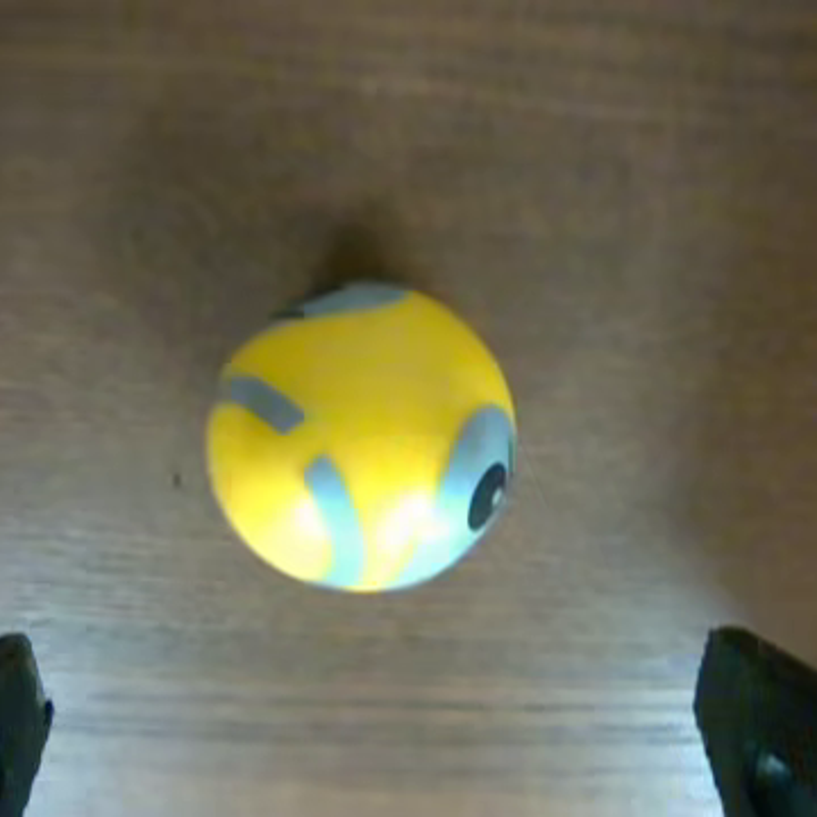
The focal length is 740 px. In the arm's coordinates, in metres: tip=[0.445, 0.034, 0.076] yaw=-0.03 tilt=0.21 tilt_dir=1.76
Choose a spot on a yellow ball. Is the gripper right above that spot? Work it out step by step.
Yellow ball: at (364, 432)
Where the gripper would land: (383, 568)
Error right in the image ≈ -0.003 m
Error up in the image ≈ 0.023 m
Image right, in the arm's axes = (cos(yaw), sin(yaw)) = (cos(-0.03), sin(-0.03)) = (1.000, -0.030)
Image up, in the arm's axes = (-sin(yaw), cos(yaw)) = (0.030, 1.000)
Move = error right × image right + error up × image up = -0.003 × (1.000, -0.030) + 0.023 × (0.030, 1.000) = (-0.002, 0.023) m
Goal = tip + move = (0.445, 0.034) + (-0.002, 0.023) = (0.443, 0.057) m
Length of the move = √((-0.002)² + 0.023²) = 0.023 m
Lined up (within 0.02 m)? 0.023 ≥ 0.02, so no
